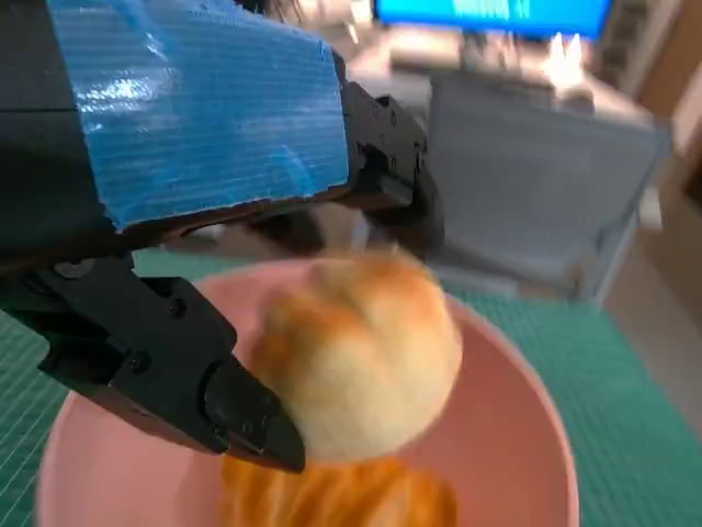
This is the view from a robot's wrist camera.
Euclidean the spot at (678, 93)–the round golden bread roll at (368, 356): 3842 millimetres
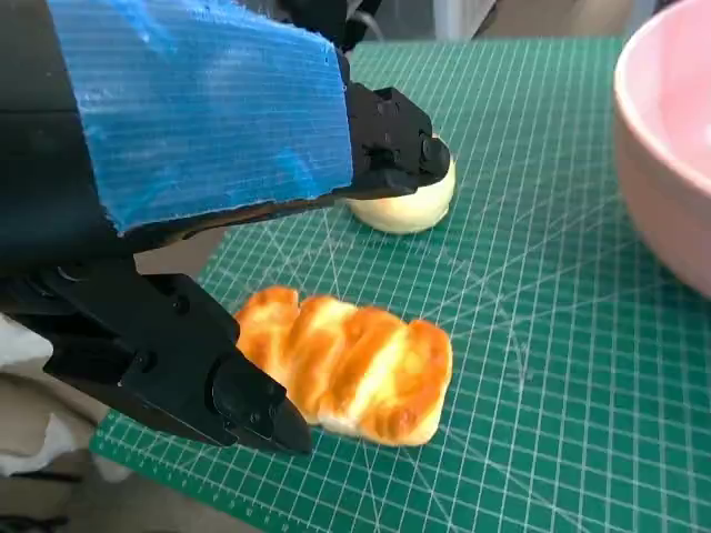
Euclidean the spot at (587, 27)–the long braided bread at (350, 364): 1897 millimetres
